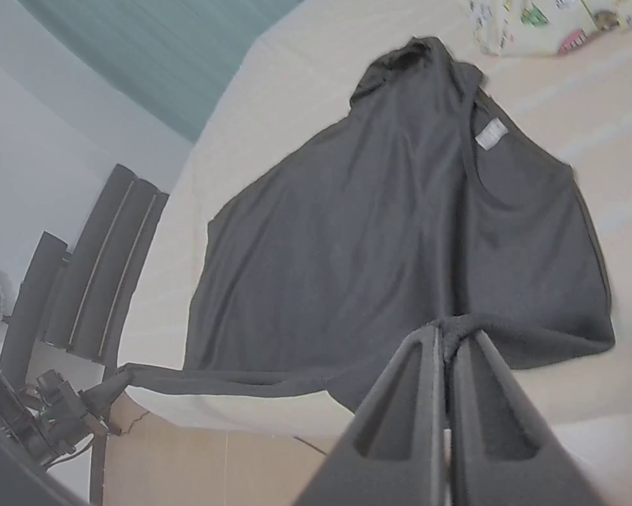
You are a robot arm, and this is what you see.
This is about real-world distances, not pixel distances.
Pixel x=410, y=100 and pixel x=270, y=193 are 28 cm apart.
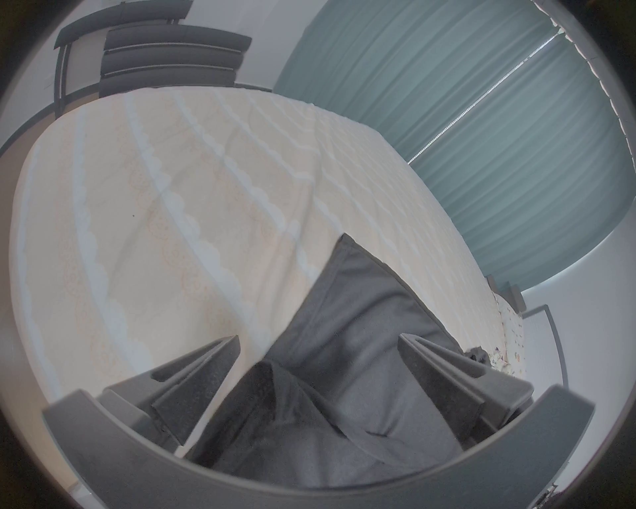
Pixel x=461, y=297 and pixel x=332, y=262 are 47 cm apart.
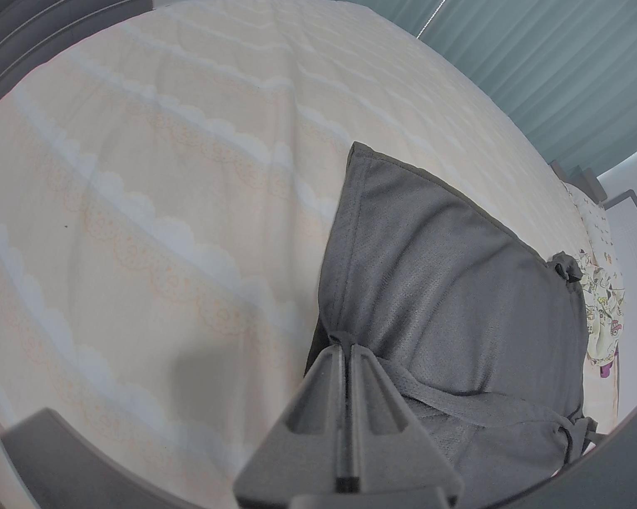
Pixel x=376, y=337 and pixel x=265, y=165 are 12 cm apart.
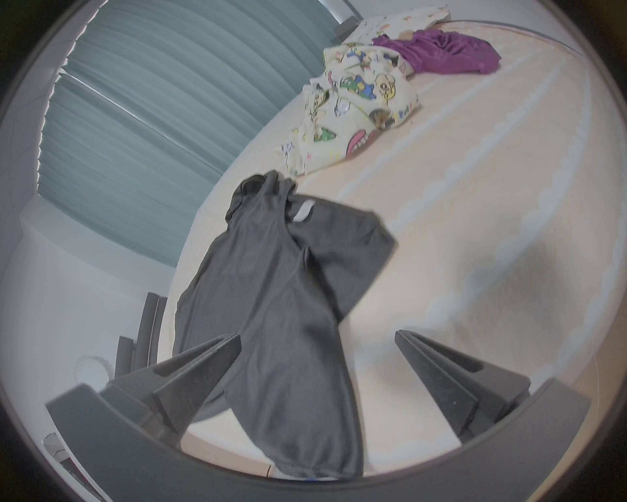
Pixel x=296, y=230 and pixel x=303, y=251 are 4 cm apart.
